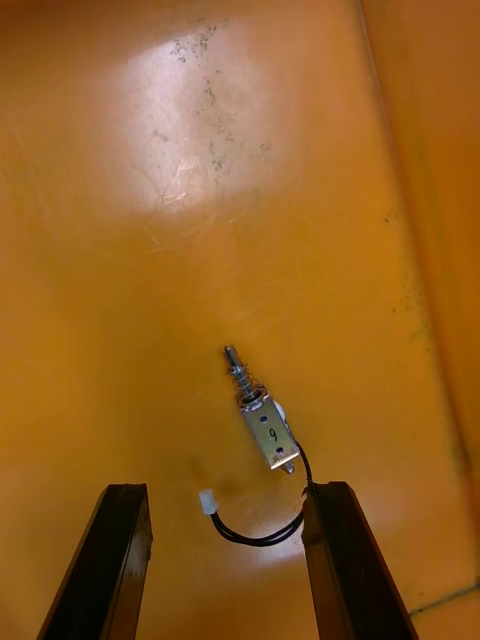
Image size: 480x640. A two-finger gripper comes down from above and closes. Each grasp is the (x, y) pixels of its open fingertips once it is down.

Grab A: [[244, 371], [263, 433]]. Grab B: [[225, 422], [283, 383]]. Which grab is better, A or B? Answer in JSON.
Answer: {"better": "B", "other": "too_narrow"}

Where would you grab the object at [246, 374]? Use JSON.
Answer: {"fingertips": [[214, 420], [292, 379]]}

